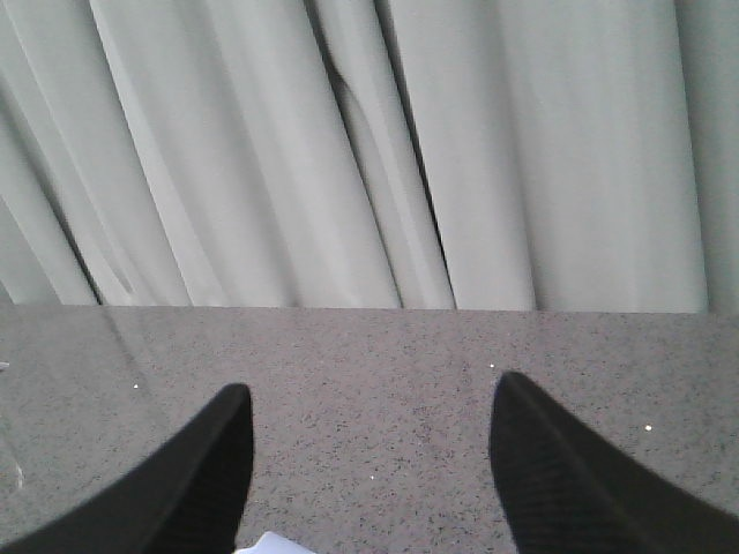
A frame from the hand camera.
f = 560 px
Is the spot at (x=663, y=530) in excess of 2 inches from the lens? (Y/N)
Y.

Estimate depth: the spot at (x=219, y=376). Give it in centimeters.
In this image, the depth of the spot at (x=219, y=376) is roughly 68.0 centimeters.

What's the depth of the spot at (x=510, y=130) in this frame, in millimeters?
From where the picture was taken, the spot at (x=510, y=130) is about 586 millimeters away.

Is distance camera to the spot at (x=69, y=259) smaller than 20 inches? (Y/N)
N.

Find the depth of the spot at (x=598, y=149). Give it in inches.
The camera is separated from the spot at (x=598, y=149) by 21.8 inches.

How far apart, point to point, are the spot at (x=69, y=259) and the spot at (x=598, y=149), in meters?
The spot at (x=598, y=149) lies at a distance from the spot at (x=69, y=259) of about 0.865 meters.

